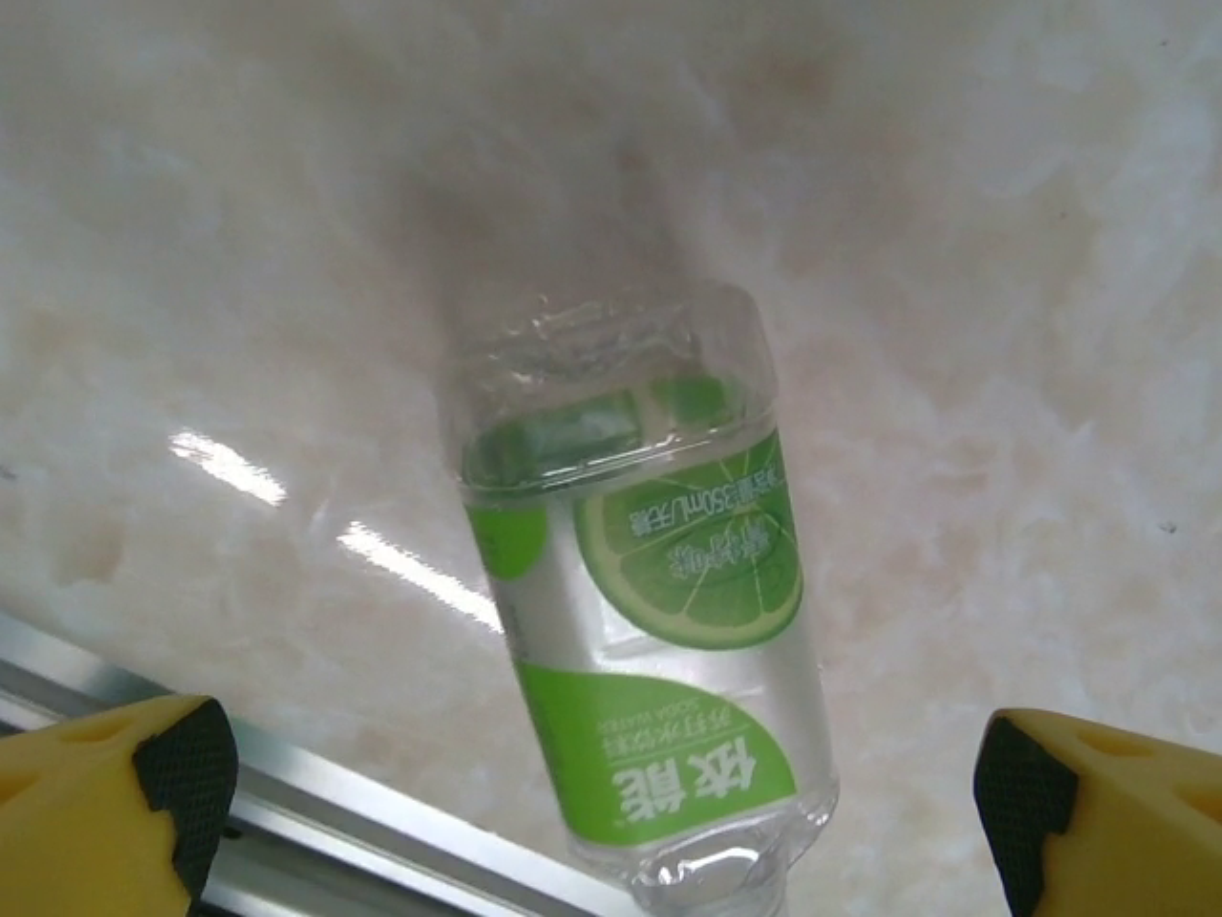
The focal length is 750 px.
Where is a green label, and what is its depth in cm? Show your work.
Location: (655, 759)
Edge pixels: (549, 764), (734, 705)
Size in pixels = sqrt((734 - 549)^2 + (764 - 705)^2) = 194 px
Actual size: about 3.7 cm
Distance = focal length * actual size / size in pixels = 750 * 3.7 / 194 = 14.3 cm
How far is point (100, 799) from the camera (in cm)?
7.1
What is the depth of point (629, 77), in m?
0.152
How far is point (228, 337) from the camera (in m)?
0.154
